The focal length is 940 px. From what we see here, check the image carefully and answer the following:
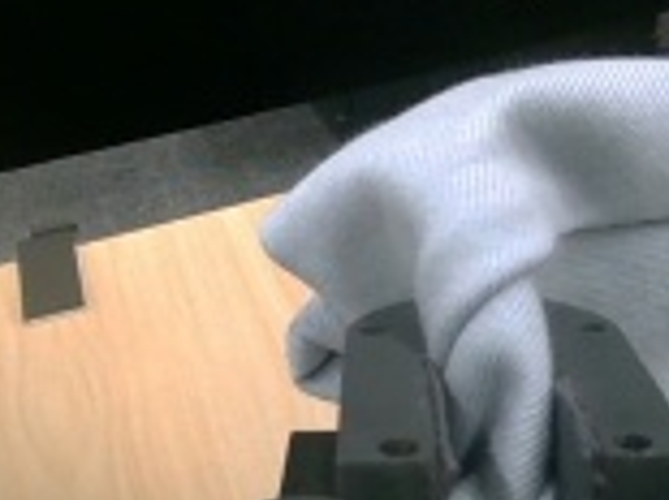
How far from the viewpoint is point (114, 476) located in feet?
0.877

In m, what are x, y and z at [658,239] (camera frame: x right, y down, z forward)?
(0.034, -0.001, 0.097)

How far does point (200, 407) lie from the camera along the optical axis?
28.6 centimetres

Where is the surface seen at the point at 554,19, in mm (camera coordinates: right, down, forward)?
(380, -395, 1629)

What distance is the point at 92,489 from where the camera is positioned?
264mm

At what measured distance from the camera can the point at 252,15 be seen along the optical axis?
4.458 feet

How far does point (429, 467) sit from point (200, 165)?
158.8cm

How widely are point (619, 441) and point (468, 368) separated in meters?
0.016

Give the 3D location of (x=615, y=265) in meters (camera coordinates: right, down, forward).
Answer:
(0.030, 0.002, 0.097)

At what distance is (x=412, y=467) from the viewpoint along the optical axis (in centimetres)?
7.4

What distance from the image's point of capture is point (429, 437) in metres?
0.076

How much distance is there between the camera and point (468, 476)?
0.086m

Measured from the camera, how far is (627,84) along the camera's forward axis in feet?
0.317

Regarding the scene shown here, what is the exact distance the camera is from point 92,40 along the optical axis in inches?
52.41

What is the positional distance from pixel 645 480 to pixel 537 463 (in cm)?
1.3

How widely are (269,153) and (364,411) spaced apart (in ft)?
5.205

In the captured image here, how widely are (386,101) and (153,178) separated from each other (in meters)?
0.414
